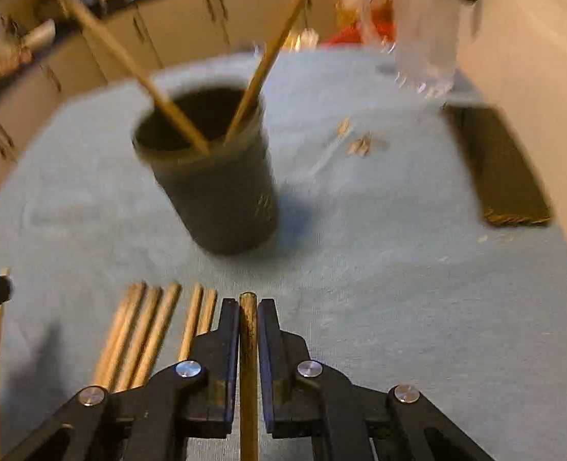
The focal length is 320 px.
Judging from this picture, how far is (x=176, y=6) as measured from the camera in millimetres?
1095

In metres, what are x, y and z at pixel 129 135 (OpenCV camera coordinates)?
(-0.197, -0.123, 0.360)

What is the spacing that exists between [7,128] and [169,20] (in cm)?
86.6

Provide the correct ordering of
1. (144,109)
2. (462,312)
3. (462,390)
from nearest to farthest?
1. (462,390)
2. (462,312)
3. (144,109)

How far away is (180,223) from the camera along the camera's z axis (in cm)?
25.9

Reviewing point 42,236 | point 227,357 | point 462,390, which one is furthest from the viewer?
point 42,236

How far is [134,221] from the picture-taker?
10.52 inches

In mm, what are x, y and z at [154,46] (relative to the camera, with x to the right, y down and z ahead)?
(-604, -907, 1256)

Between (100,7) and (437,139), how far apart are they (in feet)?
6.089

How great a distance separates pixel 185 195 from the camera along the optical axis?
183 millimetres

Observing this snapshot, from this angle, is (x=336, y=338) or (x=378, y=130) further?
(x=378, y=130)

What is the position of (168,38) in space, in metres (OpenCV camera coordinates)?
(-0.520, -0.921, 1.230)

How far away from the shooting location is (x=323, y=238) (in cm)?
23.3

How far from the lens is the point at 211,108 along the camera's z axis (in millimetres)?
204

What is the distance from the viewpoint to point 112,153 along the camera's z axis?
0.342 m

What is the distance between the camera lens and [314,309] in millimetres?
202

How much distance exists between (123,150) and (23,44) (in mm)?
1408

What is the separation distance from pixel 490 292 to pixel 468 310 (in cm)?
2.5

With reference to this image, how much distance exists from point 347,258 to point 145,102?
377mm

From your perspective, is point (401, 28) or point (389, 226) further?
point (401, 28)

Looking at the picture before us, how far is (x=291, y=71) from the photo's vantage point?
0.398 meters

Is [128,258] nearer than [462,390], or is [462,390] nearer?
[462,390]

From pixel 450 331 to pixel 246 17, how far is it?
1436mm
